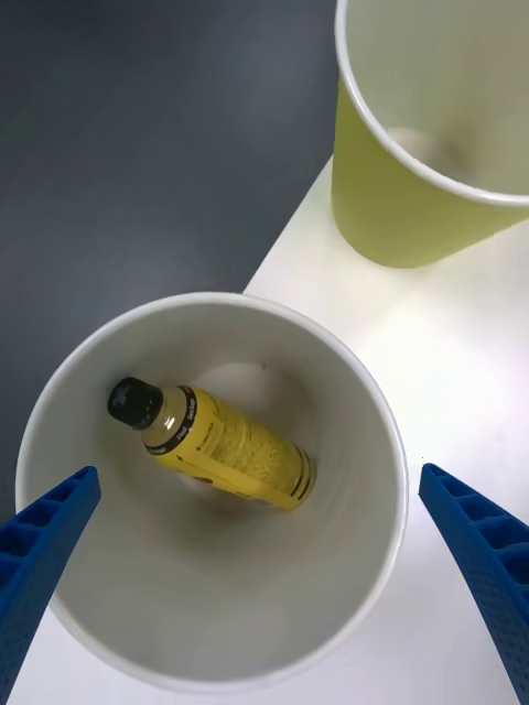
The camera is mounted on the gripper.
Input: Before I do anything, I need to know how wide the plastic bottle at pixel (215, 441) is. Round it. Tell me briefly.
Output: Around 6 cm, I'd say.
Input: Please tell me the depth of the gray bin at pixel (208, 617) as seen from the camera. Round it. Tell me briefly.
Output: Estimated at 27 cm.
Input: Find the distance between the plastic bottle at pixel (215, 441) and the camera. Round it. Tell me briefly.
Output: Close to 31 cm.
